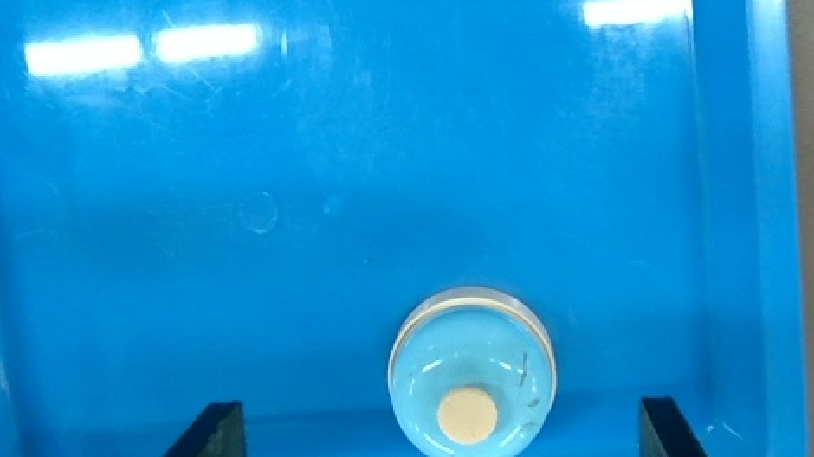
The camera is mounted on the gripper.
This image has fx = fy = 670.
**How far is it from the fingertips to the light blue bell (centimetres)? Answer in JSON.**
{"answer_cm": 6.4}

